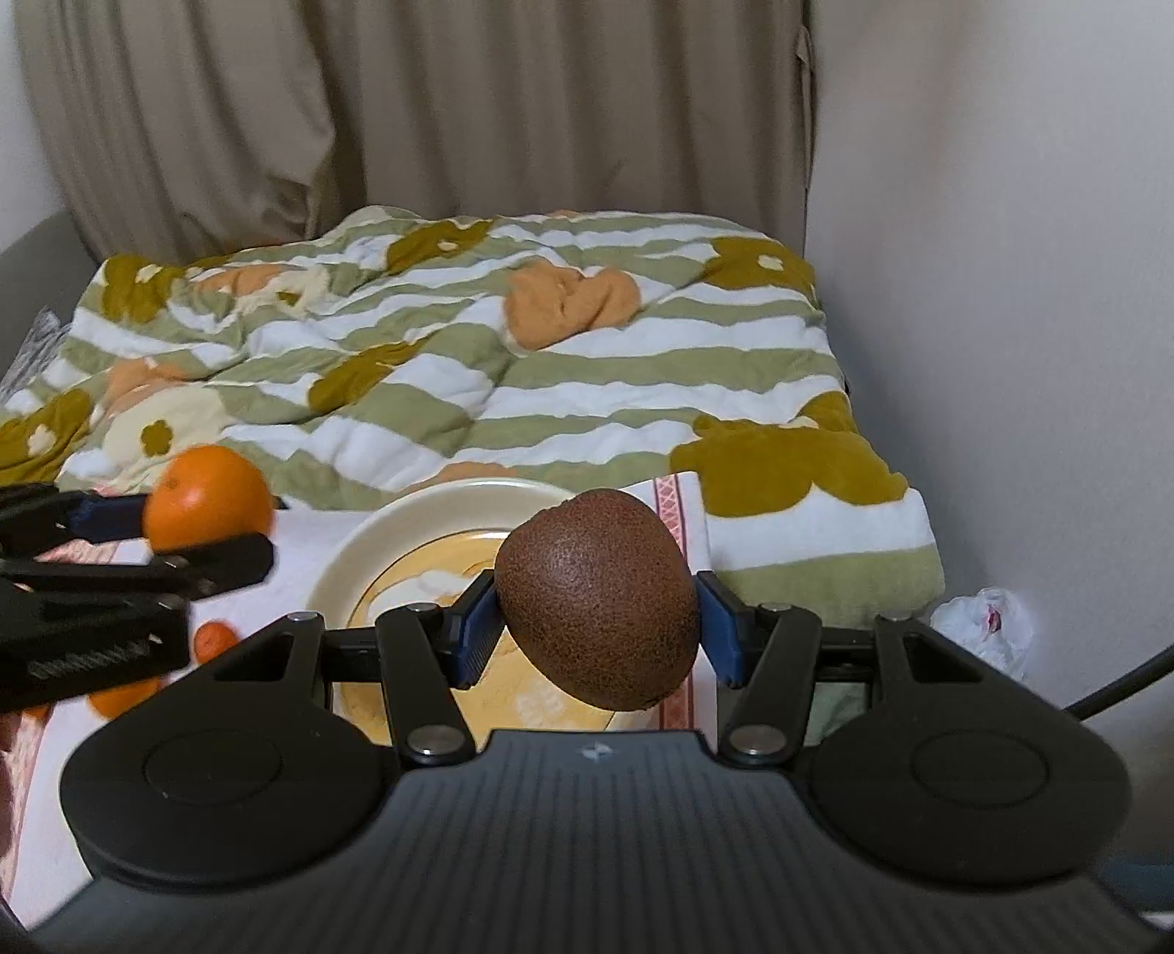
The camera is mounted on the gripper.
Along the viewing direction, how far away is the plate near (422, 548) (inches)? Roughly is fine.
13
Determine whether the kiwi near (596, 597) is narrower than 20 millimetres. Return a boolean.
false
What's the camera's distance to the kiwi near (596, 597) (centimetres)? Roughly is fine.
12
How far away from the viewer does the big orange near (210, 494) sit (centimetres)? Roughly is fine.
16
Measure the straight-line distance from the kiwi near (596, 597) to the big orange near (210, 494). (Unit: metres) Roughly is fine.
0.14
